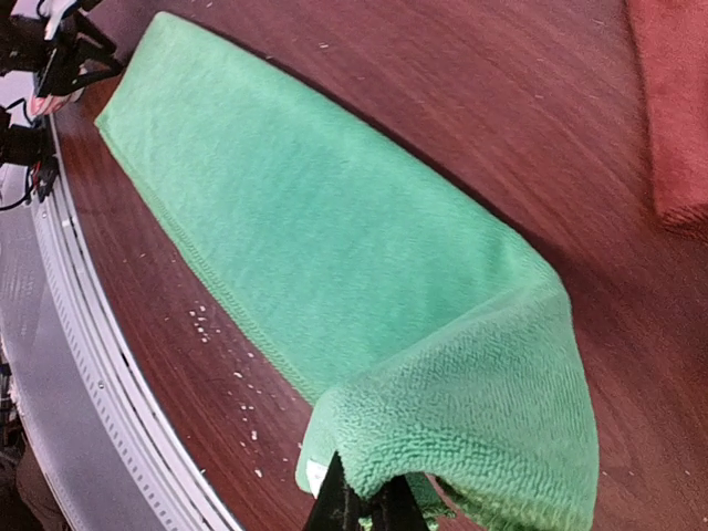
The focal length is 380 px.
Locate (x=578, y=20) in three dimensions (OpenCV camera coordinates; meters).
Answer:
(0.126, -0.140, 0.160)

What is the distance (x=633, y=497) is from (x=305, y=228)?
256 millimetres

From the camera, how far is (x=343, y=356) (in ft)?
0.698

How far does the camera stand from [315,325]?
0.220 m

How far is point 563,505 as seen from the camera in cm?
7.1

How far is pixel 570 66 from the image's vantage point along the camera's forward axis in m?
0.164

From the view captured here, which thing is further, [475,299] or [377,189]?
[377,189]

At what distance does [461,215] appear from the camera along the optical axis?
18.7 cm

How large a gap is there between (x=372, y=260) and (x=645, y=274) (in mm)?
148

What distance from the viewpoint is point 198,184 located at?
0.265m

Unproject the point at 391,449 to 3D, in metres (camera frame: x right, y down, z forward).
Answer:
(0.007, 0.040, 0.074)

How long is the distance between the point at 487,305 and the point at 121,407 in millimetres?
367

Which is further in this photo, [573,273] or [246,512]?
[246,512]

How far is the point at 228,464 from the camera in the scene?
260 mm

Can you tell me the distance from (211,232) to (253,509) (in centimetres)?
22.2

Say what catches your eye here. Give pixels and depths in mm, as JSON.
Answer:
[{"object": "green towel", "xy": [333, 254], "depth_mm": 216}]

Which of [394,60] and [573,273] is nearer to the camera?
[573,273]

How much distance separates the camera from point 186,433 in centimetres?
27.9
